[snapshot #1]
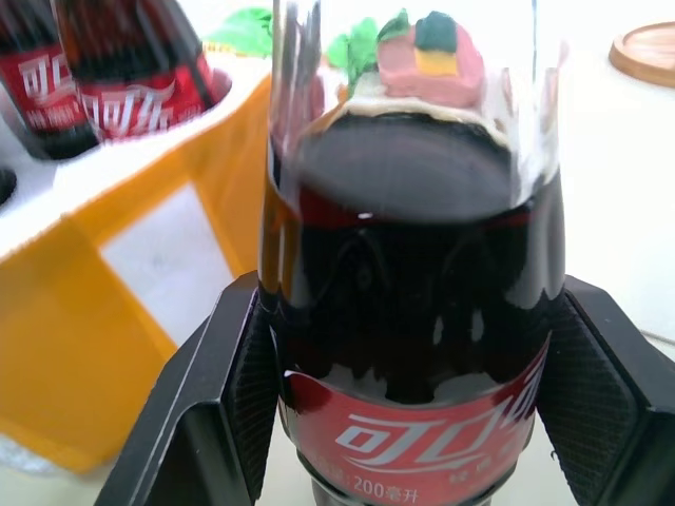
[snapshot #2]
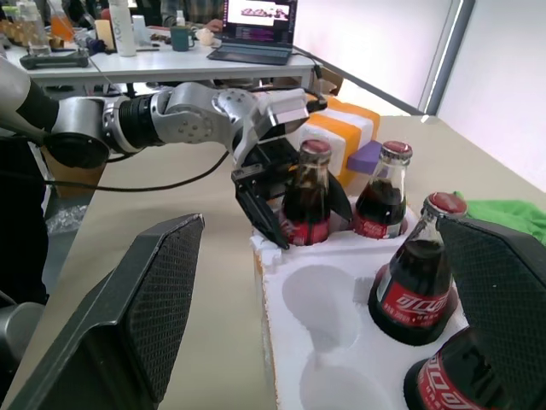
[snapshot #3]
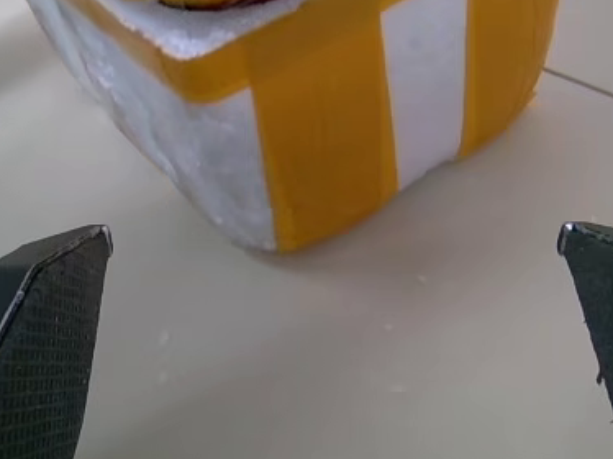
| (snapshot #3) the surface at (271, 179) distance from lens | 21.2 centimetres |
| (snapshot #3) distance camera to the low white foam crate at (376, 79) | 21.3 centimetres |
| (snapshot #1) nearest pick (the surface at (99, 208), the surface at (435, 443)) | The surface at (435, 443) |
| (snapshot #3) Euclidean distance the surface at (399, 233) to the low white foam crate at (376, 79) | 7.7 centimetres |
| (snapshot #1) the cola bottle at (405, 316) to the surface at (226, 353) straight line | 2.8 centimetres |
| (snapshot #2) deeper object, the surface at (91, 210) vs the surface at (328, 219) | The surface at (91, 210) |
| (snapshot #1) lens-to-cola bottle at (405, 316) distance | 5.6 centimetres |
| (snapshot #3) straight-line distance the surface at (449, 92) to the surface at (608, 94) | 11.0 centimetres |
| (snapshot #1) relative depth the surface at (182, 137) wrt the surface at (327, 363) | 6.2 centimetres |
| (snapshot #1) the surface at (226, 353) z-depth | 6.3 centimetres |
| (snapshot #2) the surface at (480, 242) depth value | 8.0 centimetres |
